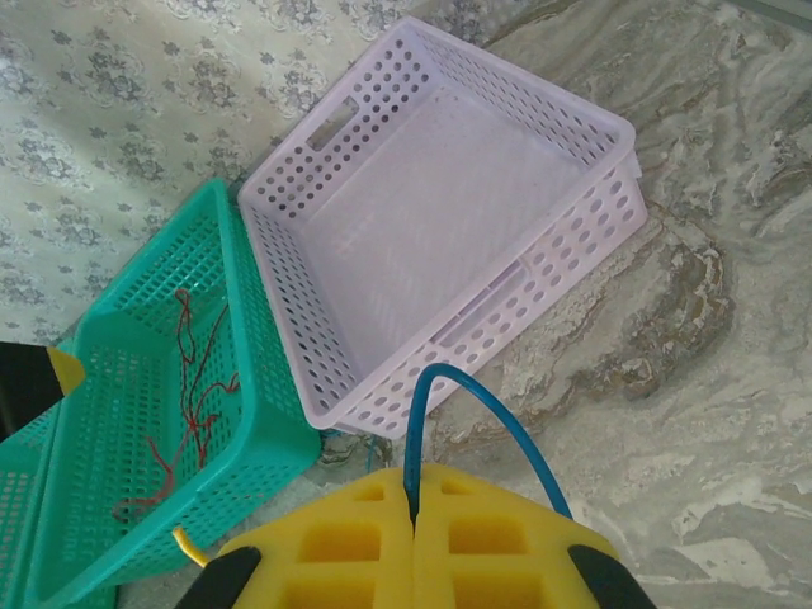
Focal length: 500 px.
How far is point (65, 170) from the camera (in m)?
0.505
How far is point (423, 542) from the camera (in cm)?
6.5
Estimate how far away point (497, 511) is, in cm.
7.2
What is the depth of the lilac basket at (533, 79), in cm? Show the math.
Actual size ≈ 25.3 cm
Opposite edges: (280, 333), (560, 89)
Size in the image = sqrt((560 - 280)^2 + (333 - 89)^2) = 371 px
Distance = focal length * actual size / size in the image = 500 * 25.3 / 371 = 34.1 cm
